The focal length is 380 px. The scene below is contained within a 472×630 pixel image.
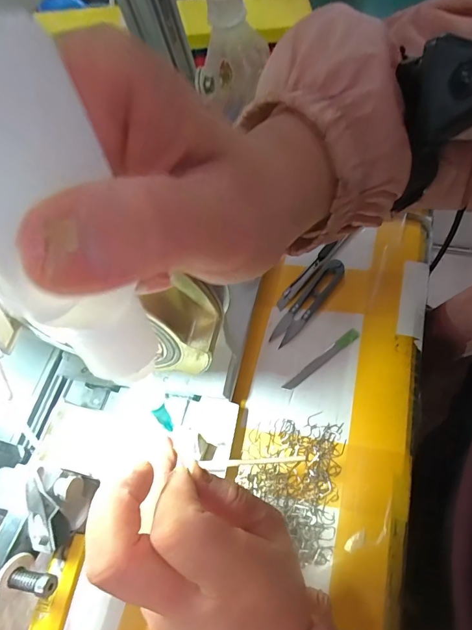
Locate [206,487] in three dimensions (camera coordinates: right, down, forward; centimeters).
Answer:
(-1.2, 7.4, 15.3)

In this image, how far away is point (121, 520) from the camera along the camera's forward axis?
122 mm

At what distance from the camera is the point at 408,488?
250mm

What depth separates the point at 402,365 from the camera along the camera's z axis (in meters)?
0.302

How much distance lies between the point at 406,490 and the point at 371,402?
0.236ft

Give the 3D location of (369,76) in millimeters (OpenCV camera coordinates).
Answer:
(54, -91, 159)

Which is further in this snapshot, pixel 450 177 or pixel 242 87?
pixel 242 87

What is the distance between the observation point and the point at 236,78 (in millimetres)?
378

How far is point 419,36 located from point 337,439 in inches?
9.91

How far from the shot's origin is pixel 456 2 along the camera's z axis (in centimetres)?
20.9

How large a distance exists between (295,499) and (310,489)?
0.045 feet

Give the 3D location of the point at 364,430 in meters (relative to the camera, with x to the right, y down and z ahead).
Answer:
(0.103, 0.093, 0.277)

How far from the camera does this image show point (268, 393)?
1.036ft

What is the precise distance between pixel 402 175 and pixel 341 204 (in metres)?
0.034

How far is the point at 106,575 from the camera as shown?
0.110 m

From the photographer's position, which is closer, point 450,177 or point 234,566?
point 234,566

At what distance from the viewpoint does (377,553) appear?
23.0 cm

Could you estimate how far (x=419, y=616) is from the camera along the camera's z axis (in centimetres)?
31.0

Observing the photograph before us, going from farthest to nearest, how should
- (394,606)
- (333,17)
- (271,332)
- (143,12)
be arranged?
1. (271,332)
2. (143,12)
3. (394,606)
4. (333,17)

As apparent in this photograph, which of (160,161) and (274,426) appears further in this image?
(274,426)

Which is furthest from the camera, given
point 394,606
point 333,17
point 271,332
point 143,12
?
point 271,332

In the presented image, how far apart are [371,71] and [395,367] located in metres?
0.216

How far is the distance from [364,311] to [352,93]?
214mm
